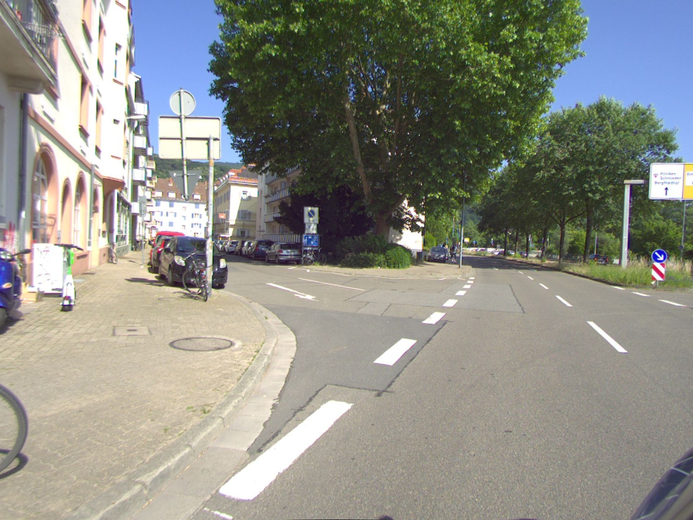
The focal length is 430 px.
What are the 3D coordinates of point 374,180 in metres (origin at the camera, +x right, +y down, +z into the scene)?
(1.83, -5.07, 28.30)

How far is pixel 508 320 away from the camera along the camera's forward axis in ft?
29.7

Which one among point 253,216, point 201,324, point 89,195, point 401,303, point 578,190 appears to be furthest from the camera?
point 253,216

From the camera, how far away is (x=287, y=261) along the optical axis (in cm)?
3049

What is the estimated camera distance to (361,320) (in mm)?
8411

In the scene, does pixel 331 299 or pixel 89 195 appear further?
pixel 89 195

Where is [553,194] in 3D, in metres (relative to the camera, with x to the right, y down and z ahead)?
(16.71, -5.09, 35.01)

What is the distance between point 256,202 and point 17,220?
70.3 m

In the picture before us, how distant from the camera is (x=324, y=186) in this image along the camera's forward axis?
101ft

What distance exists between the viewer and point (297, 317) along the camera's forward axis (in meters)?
8.63

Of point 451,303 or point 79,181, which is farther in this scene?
point 79,181

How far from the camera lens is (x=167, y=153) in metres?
10.5

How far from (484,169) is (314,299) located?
20.2 m

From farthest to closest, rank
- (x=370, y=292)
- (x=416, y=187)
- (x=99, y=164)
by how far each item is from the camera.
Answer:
(x=416, y=187), (x=99, y=164), (x=370, y=292)

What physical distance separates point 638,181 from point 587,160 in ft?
15.1

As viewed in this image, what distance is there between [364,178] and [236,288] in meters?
15.9

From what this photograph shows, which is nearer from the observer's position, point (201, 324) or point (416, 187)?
point (201, 324)

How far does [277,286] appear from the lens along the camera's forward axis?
47.1 feet

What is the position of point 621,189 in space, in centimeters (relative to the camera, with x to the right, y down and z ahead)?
(2088, -516, 3303)

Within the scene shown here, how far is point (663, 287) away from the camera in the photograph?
18678mm

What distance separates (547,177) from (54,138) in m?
31.1

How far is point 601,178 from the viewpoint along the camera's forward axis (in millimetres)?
36152

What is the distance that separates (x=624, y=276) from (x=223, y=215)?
62.9 metres
